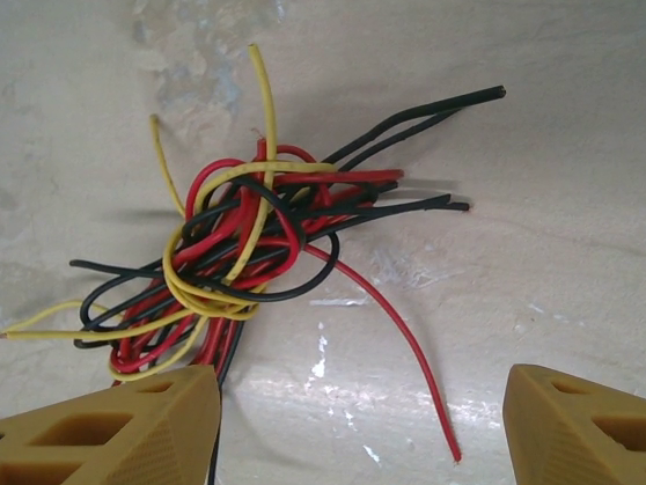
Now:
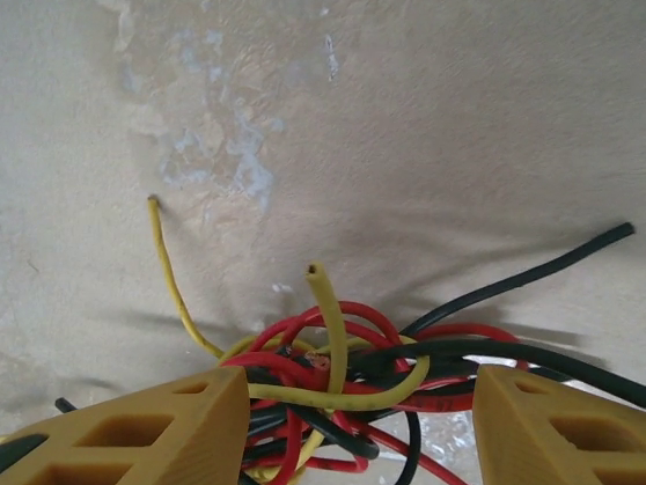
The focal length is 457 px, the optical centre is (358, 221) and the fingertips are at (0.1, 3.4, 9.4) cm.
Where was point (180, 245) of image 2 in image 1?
[171, 151]
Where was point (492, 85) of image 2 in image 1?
[380, 16]
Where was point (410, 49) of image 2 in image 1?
out of view
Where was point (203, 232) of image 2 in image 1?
[188, 138]
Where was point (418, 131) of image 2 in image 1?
[336, 50]
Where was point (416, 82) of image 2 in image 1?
[333, 19]
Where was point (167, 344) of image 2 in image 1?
[156, 234]
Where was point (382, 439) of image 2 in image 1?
[313, 252]
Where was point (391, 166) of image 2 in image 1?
[319, 75]
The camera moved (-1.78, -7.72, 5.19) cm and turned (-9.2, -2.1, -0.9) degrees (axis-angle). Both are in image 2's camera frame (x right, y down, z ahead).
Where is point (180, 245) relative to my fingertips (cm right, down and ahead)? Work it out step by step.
Match in image 1: (171, 151)
Lens distortion: small
Without the rotation = (171, 151) rotated by (9.2, 2.1, 0.9) degrees = (185, 72)
Parallax in y = 72 - 245 = -173 px
Pixels from centre = 72 - 221 = -149 px
Depth = (focal length * move down - pixels from centre * move ahead) / parallax = (457 * (-7.72) - (-149) * 5.19) / (-173) = (-3528.04 - (-773.31)) / (-173) = -2754.73 / (-173) = 15.9 cm
Right of the camera = (x - centre x) * depth / focal length = (180 - 358) * 15.9 / 457 = -6.2 cm
Down from the camera = (y - centre y) * depth / focal length = (245 - 221) * 15.9 / 457 = 0.8 cm
From the fingertips = (right, down, depth) - fingertips = (-6.2, 0.8, 15.9) - (0.1, 3.4, 9.4) = (-6.3, -2.6, 6.5) cm
Would closing now pinch that exact spot? no
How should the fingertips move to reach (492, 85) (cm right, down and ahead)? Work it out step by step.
Match in image 1: (380, 16)
Lens distortion: small
Without the rotation = (380, 16) rotated by (9.2, 2.1, 0.9) degrees = (404, -80)
Parallax in y = -80 - 85 = -165 px
Pixels from centre = -80 - 221 = -301 px
Depth = (focal length * move down - pixels from centre * move ahead) / parallax = (457 * (-7.72) - (-301) * 5.19) / (-165) = (-3528.04 - (-1562.19)) / (-165) = -1965.85 / (-165) = 11.9 cm
Right of the camera = (x - centre x) * depth / focal length = (492 - 358) * 11.9 / 457 = 3.5 cm
Down from the camera = (y - centre y) * depth / focal length = (85 - 221) * 11.9 / 457 = -3.5 cm
From the fingertips = (right, down, depth) - fingertips = (3.5, -3.5, 11.9) - (0.1, 3.4, 9.4) = (3.4, -6.9, 2.5) cm
Would closing now pinch that exact spot? no
